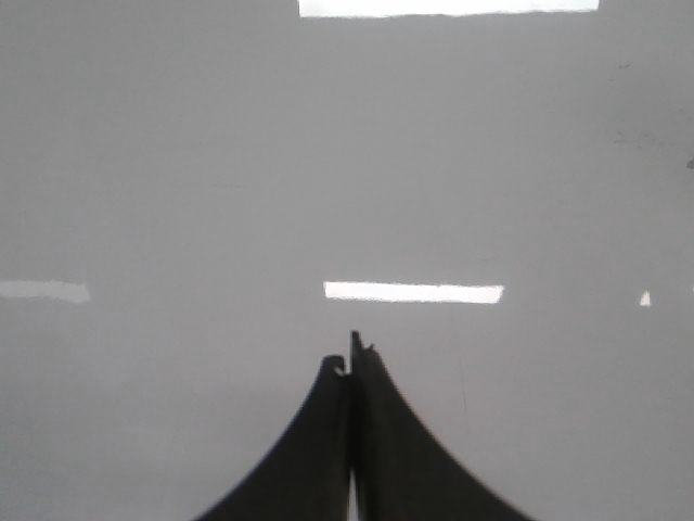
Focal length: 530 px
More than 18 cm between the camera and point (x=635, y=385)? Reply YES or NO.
YES
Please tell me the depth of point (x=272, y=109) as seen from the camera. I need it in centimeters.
40.3 cm
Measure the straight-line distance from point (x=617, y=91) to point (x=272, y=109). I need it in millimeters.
253 mm
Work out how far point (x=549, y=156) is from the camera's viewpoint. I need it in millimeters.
387 mm
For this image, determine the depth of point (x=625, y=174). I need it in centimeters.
38.2 cm
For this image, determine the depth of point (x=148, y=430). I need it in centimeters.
36.5 cm
